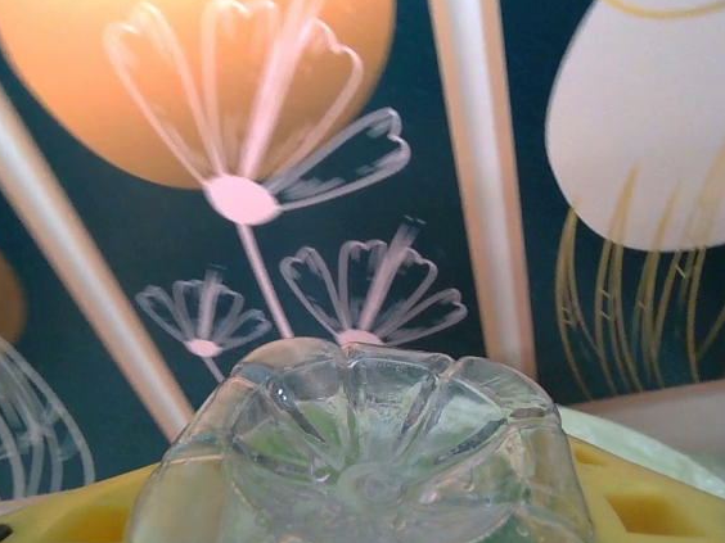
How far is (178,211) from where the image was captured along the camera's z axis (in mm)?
409

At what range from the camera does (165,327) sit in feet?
1.536

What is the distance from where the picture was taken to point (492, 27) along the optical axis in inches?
13.46

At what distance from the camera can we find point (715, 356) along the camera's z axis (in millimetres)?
487

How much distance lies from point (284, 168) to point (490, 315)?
0.733ft

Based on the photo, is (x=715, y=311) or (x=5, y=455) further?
(x=5, y=455)

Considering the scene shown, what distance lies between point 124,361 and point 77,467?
18.7 centimetres

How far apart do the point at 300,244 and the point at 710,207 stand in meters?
0.332

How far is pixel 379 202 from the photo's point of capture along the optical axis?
40.6 cm

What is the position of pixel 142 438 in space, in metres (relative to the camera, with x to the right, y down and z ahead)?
(-0.241, 0.183, 0.544)

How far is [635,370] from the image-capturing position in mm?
495

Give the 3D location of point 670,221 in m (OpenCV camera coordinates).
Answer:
(0.250, -0.041, 0.414)

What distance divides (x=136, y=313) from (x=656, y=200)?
17.86 inches

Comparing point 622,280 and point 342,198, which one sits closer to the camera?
point 342,198

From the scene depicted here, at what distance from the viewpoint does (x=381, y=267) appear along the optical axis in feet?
1.431

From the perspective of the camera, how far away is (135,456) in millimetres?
560

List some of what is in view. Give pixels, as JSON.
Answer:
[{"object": "clear bottle", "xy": [363, 466]}]

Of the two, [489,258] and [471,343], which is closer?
[489,258]
